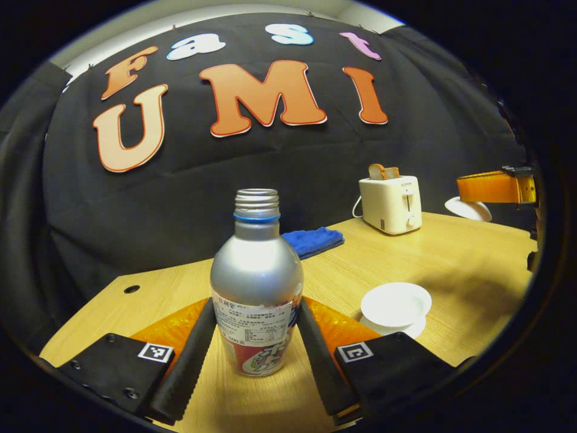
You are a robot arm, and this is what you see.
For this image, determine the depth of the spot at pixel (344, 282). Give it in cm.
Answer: 29.9 cm
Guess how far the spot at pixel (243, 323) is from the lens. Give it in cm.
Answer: 9.2 cm
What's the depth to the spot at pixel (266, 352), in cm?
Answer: 10.2 cm
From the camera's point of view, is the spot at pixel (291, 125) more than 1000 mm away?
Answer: no
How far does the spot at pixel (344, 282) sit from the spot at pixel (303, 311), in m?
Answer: 0.209 m
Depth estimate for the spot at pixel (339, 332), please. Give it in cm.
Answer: 8.6 cm
